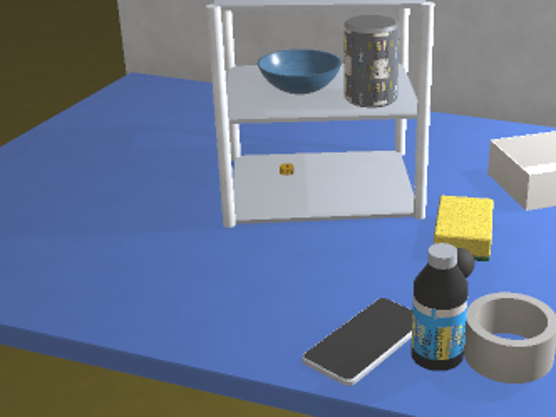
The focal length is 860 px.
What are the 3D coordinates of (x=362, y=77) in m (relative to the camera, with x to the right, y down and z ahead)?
(0.112, -0.174, 1.134)

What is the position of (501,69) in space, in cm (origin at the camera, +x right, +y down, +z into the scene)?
(38.8, -24.3, 145.6)

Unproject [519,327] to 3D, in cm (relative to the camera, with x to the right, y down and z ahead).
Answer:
(27.2, 13.4, 94.6)

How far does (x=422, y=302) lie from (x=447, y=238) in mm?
229

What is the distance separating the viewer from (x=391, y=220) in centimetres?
119.8

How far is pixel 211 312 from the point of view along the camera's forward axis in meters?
1.03

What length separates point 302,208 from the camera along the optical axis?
4.026 feet

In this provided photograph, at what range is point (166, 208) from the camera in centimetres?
125.7

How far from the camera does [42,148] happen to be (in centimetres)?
145.9

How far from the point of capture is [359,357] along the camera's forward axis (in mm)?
922

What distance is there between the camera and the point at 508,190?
4.104ft

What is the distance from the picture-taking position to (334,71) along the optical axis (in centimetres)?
118.0

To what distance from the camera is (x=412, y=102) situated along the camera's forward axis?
1.17 m
